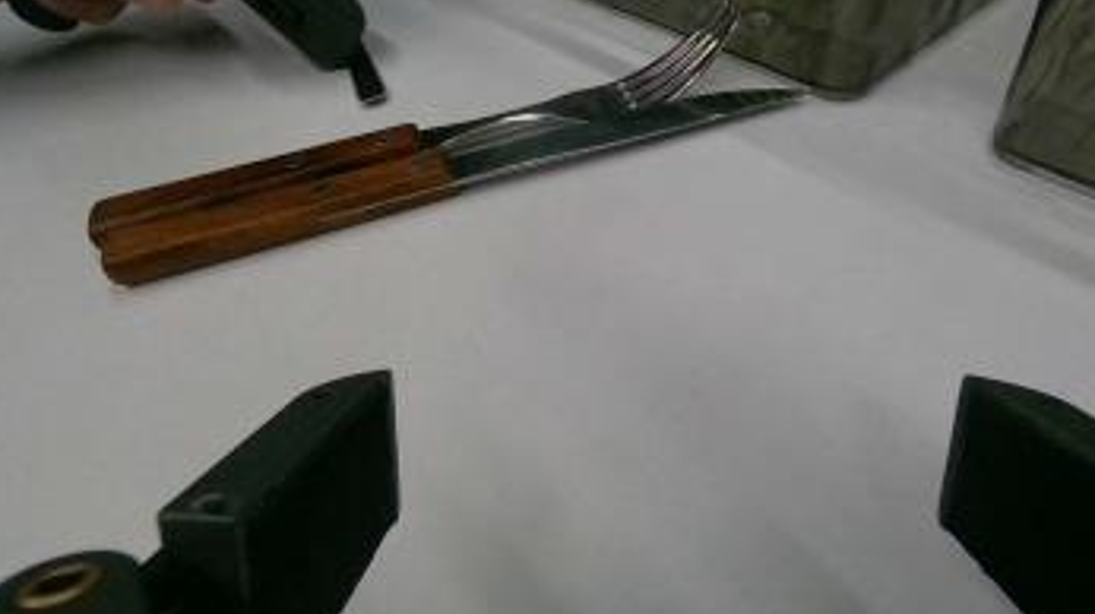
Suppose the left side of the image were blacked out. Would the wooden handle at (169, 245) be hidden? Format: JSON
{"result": "yes"}
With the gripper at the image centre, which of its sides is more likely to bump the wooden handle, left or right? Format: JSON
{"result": "left"}
